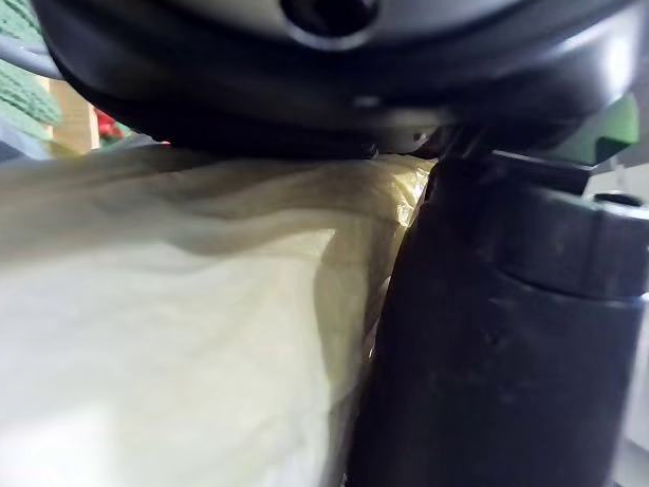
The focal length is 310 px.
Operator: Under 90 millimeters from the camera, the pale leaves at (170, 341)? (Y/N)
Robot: Y
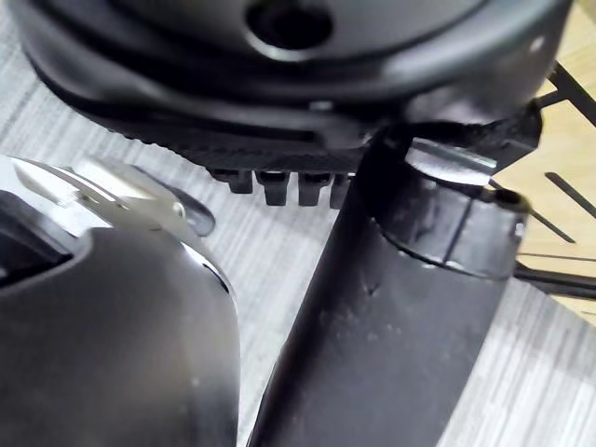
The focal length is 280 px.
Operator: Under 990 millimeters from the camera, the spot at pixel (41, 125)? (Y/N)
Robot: Y
